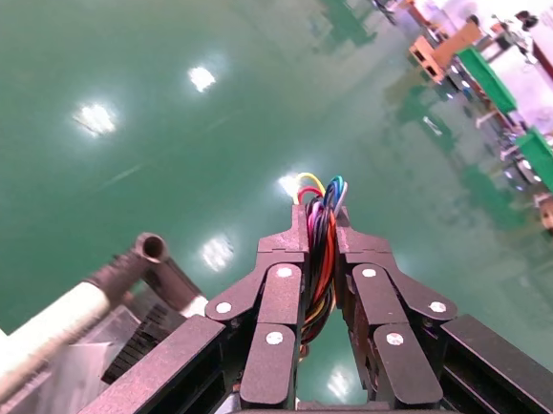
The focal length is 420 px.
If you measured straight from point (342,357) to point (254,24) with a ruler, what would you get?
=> Point (342,357) and point (254,24) are 204.4 centimetres apart.
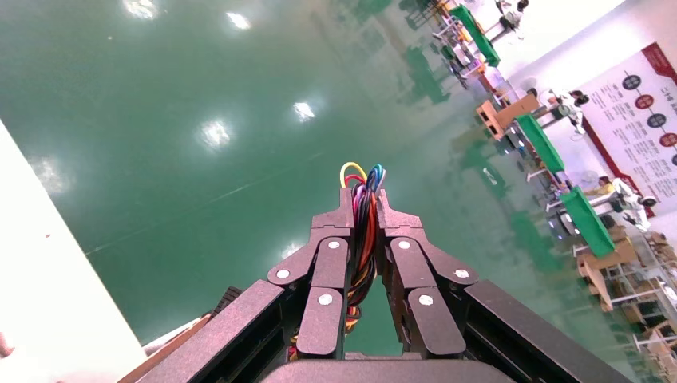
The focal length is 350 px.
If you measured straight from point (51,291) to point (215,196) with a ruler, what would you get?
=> Point (51,291) and point (215,196) are 98.5 centimetres apart.
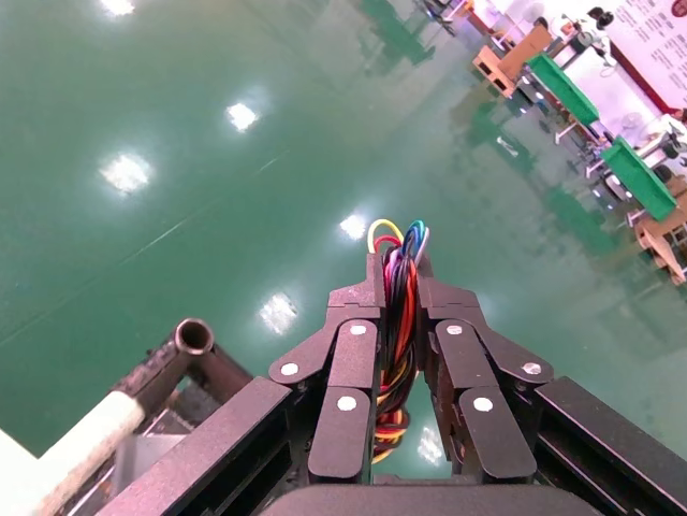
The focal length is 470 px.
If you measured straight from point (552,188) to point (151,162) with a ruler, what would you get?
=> Point (552,188) and point (151,162) are 345.9 centimetres apart.
